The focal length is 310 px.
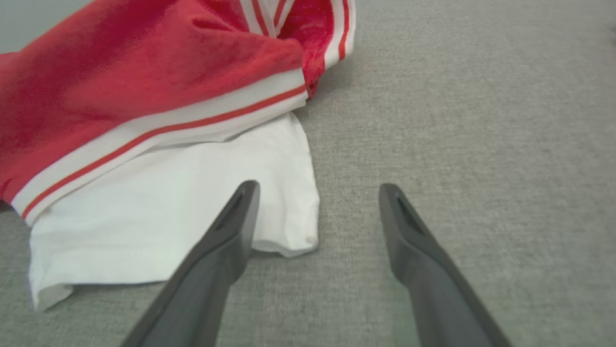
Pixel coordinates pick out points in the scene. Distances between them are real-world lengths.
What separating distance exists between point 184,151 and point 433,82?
0.14m

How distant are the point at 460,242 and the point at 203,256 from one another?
0.09 metres

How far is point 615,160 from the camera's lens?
0.391 feet

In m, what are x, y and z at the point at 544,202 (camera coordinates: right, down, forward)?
(0.092, 0.011, 0.113)

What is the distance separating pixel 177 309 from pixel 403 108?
5.41 inches

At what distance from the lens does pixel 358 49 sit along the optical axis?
0.689ft

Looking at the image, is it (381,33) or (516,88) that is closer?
(516,88)

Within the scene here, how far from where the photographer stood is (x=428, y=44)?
200mm

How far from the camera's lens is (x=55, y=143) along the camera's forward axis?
152 millimetres

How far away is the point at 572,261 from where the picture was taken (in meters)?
0.10

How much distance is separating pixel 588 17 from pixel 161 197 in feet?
0.98

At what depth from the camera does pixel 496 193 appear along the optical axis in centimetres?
11.8

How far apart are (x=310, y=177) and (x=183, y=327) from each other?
83mm

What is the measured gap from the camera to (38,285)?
119 millimetres

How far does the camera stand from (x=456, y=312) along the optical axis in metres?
0.06

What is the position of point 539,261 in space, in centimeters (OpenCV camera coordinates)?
(7.9, 3.0, 9.9)

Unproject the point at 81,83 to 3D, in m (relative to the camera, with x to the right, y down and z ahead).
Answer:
(-0.104, -0.041, 0.142)

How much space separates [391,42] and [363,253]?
0.16 m

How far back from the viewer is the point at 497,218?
0.11m

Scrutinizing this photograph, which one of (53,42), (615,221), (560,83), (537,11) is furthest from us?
(537,11)

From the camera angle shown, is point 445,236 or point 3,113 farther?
point 3,113

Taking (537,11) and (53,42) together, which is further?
(537,11)

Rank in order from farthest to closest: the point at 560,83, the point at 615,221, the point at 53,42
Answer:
the point at 560,83, the point at 53,42, the point at 615,221
